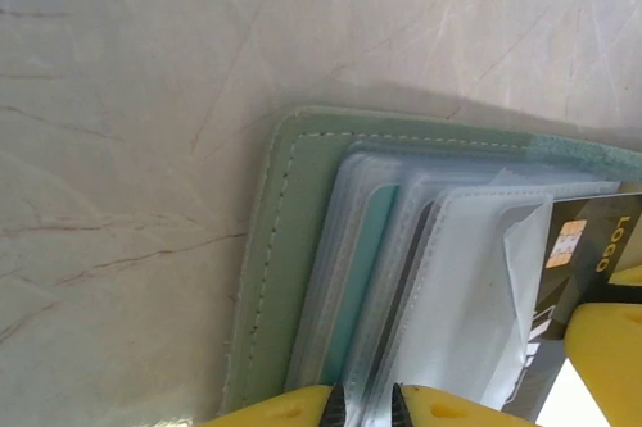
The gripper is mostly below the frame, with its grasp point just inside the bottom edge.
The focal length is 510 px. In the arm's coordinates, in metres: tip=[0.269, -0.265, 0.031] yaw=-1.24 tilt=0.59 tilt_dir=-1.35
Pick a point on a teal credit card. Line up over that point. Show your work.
Teal credit card: pixel (358, 276)
Going straight down, the gripper lands at: (362, 406)
Gap right in the image: about 0.001 m
Gap up in the image: about 0.028 m
Image right, in the arm's axes = (cos(yaw), sin(yaw)) = (cos(-1.24), sin(-1.24)) = (0.325, -0.946)
Image up, in the arm's axes = (-sin(yaw), cos(yaw)) = (0.946, 0.325)
Move = gap right * image right + gap up * image up = 0.001 * (0.325, -0.946) + 0.028 * (0.946, 0.325) = (0.027, 0.008) m
Goal = tip + move = (0.269, -0.265) + (0.027, 0.008) = (0.296, -0.257) m
Length of the move = sqrt(0.027^2 + 0.008^2) = 0.028 m
Lined up already (within 0.02 m)? 0.028 >= 0.02, so no
